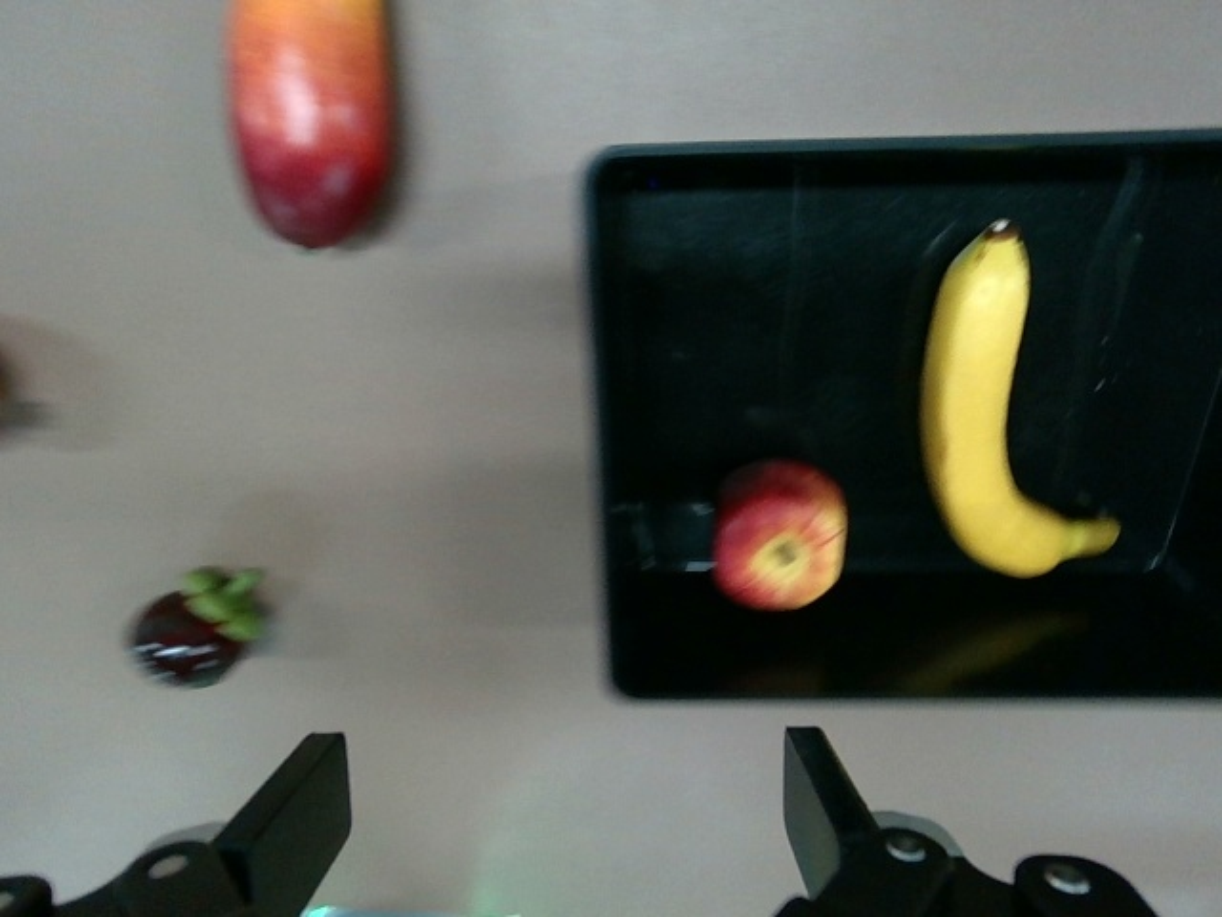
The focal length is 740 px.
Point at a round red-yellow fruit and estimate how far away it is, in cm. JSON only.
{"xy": [783, 514], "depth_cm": 34.9}
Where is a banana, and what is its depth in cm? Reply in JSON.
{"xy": [1003, 530], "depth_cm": 37.6}
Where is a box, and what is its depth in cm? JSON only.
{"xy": [766, 276], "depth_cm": 36.0}
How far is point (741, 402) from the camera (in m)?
0.388
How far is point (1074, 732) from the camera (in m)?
0.471
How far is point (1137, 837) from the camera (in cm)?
50.4
